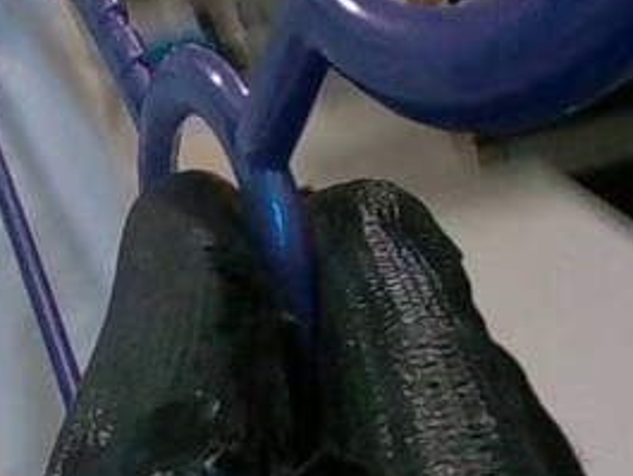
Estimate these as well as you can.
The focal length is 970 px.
What is the depth value of the point at (488, 426), in centimeters?
Answer: 6.4 centimetres
how far between the point at (321, 211) and the point at (118, 379)
(in centimeters)
Answer: 2.5 centimetres
What's the camera's distance to the point at (309, 49), in centimeters?
Answer: 7.2 centimetres
Guess how far the point at (302, 37) is from the lens. (in centimeters)
Answer: 7.2 centimetres
dist the point at (302, 316) to the point at (421, 441), in centimeters?
Answer: 1.7 centimetres
i need the depth for the point at (321, 211)
(in centimeters)
Answer: 8.3 centimetres
Give me the range from the camera to the point at (302, 316). (in centimeters)
Answer: 7.7 centimetres
